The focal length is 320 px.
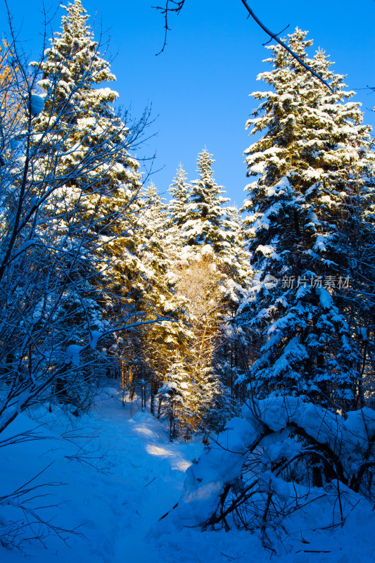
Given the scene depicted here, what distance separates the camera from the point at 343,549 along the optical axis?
308 centimetres

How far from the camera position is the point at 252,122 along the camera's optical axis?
41.2ft

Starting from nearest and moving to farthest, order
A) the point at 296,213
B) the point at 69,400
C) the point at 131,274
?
the point at 69,400
the point at 296,213
the point at 131,274

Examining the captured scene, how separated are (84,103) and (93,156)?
1.51m

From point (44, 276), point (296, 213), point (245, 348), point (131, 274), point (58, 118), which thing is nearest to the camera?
point (58, 118)

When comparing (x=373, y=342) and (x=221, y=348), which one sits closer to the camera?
(x=373, y=342)

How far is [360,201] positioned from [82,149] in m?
7.60

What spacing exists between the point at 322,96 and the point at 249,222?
21.1ft

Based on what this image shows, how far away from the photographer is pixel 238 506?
408cm

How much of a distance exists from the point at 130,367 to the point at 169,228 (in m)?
9.68

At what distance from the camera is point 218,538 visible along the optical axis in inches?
148

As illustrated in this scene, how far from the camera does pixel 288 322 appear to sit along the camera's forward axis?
973cm

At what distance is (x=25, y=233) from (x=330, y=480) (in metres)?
5.22

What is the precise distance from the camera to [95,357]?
4.39m

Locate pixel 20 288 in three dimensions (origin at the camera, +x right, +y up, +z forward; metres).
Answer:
(-1.94, -0.09, 3.75)

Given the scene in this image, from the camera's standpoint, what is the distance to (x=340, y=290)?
946 cm

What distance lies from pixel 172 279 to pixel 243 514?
42.6 ft

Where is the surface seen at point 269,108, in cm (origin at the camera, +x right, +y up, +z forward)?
(311, 657, 1229)

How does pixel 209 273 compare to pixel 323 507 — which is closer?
pixel 323 507

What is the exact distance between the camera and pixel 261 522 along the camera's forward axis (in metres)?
3.85

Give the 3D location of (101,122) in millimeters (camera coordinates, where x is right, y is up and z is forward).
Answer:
(-1130, 2097, 4250)

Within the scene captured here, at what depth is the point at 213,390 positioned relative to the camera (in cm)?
1573

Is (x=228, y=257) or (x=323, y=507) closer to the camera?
(x=323, y=507)
